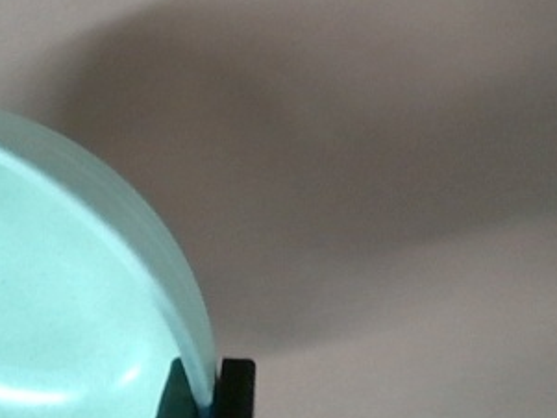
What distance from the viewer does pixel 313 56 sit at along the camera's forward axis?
0.717 feet

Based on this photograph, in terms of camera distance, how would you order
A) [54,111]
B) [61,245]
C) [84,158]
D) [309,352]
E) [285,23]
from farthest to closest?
[309,352] → [54,111] → [285,23] → [61,245] → [84,158]

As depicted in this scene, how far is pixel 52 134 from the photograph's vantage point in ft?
0.48

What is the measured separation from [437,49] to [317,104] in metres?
0.04

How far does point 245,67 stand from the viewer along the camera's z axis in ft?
0.73

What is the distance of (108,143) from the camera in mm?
241

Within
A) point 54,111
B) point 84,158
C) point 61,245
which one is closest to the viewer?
point 84,158

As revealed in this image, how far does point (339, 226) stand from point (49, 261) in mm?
103

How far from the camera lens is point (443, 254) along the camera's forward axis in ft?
0.82

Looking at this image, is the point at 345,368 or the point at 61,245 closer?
the point at 61,245

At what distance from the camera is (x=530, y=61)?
21.3 centimetres

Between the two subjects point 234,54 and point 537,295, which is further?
point 537,295

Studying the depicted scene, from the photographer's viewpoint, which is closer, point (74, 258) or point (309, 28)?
point (74, 258)

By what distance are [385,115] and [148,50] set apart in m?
0.08

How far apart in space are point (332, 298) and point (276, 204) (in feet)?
0.14

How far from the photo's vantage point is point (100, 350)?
0.624 ft

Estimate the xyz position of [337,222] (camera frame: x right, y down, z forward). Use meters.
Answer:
(0.020, 0.004, 0.248)

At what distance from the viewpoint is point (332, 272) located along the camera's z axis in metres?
0.26

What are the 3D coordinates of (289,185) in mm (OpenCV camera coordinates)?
(4, -8, 242)

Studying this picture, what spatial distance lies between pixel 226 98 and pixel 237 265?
0.211ft

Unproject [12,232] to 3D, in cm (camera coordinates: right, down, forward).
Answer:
(-6.7, 0.6, 18.1)

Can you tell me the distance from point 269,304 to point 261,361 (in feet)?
0.09

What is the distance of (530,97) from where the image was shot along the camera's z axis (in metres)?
0.22
